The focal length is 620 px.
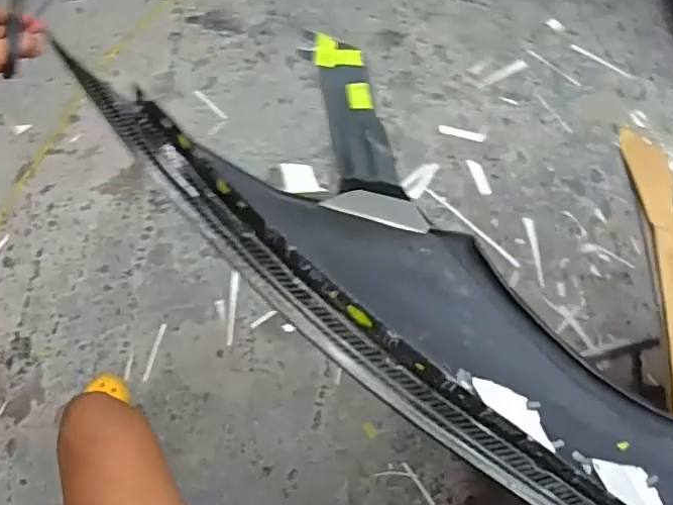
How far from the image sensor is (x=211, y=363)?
1.09 m

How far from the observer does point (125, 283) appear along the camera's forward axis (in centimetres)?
113.7

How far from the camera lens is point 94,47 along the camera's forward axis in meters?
1.45

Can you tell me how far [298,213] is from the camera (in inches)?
23.46

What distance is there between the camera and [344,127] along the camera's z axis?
56.1 cm

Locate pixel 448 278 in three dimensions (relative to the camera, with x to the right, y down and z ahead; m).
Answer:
(0.108, 0.022, 0.597)

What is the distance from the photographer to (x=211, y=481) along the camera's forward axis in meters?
0.98

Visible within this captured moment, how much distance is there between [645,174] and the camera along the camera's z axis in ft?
2.30

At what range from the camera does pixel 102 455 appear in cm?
49.6

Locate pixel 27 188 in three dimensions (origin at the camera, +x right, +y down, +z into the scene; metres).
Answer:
(-0.646, -0.160, 1.206)

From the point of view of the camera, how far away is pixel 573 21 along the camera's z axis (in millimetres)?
1705
